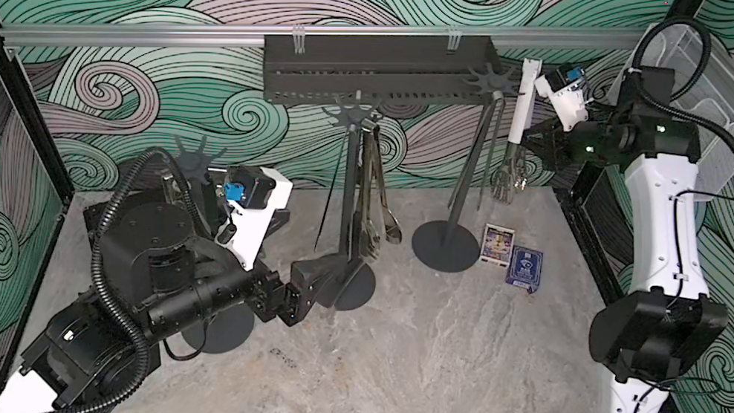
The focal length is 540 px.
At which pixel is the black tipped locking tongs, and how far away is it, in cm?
(370, 137), 75.2 cm
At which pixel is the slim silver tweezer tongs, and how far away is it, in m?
(513, 167), 0.877 m
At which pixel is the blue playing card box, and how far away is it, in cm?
(524, 268), 107.7 cm
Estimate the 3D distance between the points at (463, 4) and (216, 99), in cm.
50.0
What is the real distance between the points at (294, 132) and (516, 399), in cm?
67.1
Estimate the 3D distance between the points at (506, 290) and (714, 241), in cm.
34.2
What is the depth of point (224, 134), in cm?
117.0
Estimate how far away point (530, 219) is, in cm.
120.0
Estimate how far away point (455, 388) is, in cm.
93.6
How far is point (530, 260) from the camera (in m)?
1.090
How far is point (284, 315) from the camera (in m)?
0.532
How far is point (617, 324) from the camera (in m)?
0.605
